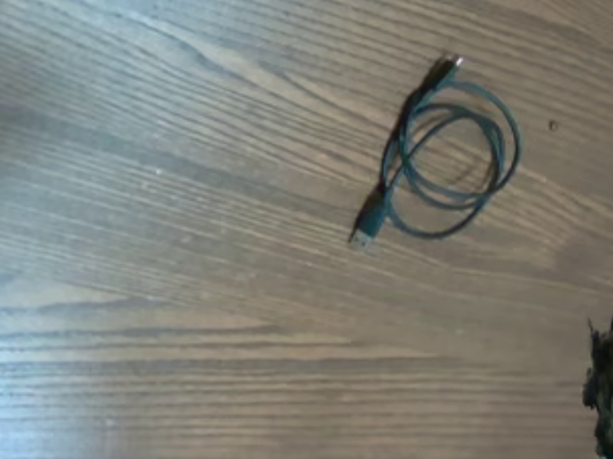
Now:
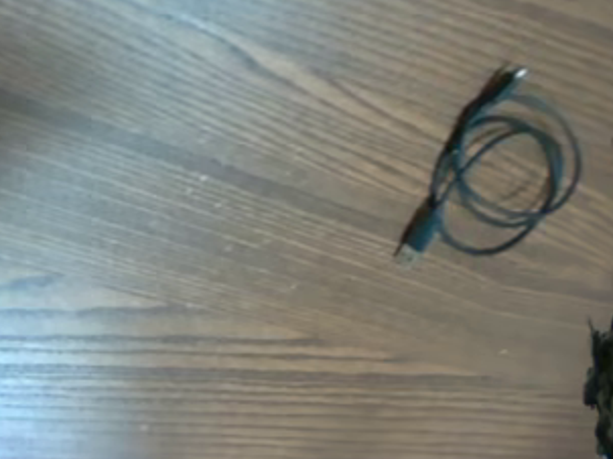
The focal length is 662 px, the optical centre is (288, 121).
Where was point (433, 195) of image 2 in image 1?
[382, 182]
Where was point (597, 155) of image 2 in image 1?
[536, 138]
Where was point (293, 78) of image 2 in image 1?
[242, 71]
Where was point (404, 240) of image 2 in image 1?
[357, 226]
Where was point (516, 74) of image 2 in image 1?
[455, 62]
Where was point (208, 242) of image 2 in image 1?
[165, 234]
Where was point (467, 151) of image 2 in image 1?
[413, 137]
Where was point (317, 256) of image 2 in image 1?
[274, 245]
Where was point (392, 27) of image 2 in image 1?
[335, 20]
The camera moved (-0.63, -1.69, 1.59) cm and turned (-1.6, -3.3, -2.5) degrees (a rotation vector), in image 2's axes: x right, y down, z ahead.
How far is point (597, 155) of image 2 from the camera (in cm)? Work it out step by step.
In image 1: (536, 138)
Lens distortion: small
Without the rotation = (536, 138) rotated by (1.6, 3.3, 2.5) degrees = (580, 132)
Parallax in y = 132 - 155 = -23 px
Pixels from centre = 132 - 121 = 11 px
Depth = (focal length * move down - pixels from centre * move ahead) / parallax = (662 * (-1.69) - 11 * 1.59) / (-23) = (-1118.78 - 17.49) / (-23) = -1136.27 / (-23) = 49.4 cm
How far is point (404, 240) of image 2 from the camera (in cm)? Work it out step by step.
In image 1: (357, 226)
Lens distortion: small
Without the rotation = (357, 226) rotated by (1.6, 3.3, 2.5) degrees = (391, 212)
Parallax in y = 212 - 240 = -28 px
Pixels from centre = 212 - 121 = 91 px
Depth = (focal length * move down - pixels from centre * move ahead) / parallax = (662 * (-1.69) - 91 * 1.59) / (-28) = (-1118.78 - 144.69) / (-28) = -1263.47 / (-28) = 45.1 cm
